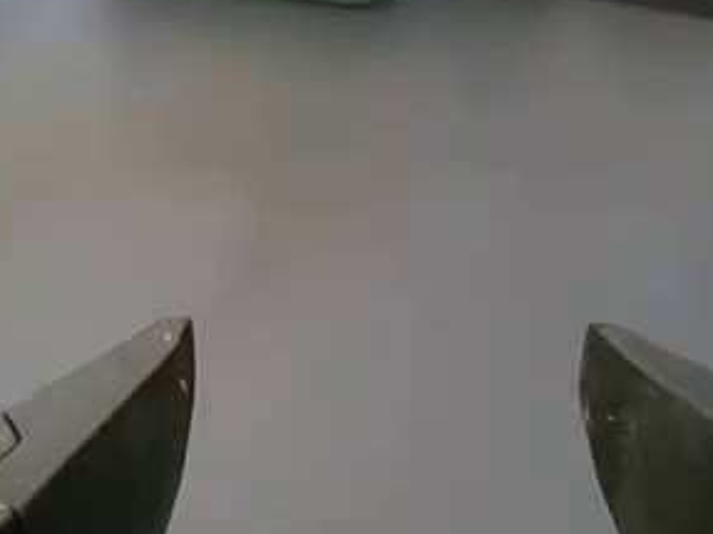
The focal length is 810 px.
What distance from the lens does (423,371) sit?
346 millimetres

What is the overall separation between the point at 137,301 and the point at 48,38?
174 mm

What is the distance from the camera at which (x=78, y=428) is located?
7.4 centimetres

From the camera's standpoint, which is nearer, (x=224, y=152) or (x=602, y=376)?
(x=602, y=376)

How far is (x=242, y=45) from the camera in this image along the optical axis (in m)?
0.428

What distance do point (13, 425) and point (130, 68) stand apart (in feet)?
1.237

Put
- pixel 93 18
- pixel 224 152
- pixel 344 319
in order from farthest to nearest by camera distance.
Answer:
pixel 93 18 > pixel 224 152 > pixel 344 319

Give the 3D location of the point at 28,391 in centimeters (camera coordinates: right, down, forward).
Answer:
(-13.9, 5.2, 33.3)

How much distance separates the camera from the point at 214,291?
1.179ft

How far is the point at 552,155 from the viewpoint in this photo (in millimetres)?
403

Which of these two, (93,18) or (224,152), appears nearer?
(224,152)

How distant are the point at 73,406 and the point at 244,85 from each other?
1.170 feet

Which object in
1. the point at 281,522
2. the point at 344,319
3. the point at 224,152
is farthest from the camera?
the point at 224,152

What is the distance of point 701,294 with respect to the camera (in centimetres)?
37.1

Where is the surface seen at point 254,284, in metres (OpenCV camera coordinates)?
(-0.047, 0.008, 0.362)

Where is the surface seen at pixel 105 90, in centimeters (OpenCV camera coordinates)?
(-13.2, -9.3, 41.0)

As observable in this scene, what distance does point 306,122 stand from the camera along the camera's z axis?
406 mm

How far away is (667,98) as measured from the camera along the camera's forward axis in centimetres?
42.4

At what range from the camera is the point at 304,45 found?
0.430 metres

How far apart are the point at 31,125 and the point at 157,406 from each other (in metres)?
0.346

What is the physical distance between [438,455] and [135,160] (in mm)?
201

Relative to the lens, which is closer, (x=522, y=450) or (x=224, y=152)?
(x=522, y=450)

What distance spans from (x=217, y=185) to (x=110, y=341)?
92 millimetres
